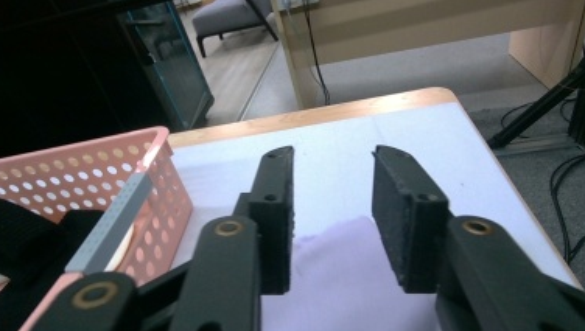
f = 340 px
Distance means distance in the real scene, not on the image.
distance from the point at (x=335, y=171) to the point at (x=542, y=50) is roughly 174 centimetres
The distance between the camera and the point at (x=45, y=229) comes out to 29 centimetres.
The distance from the camera to the point at (x=335, y=171) is 31 centimetres.
Straight-line distance, the point at (x=294, y=39) to the point at (x=341, y=232): 132 centimetres.
The point at (x=45, y=229) and the point at (x=232, y=95) are 212 centimetres apart.
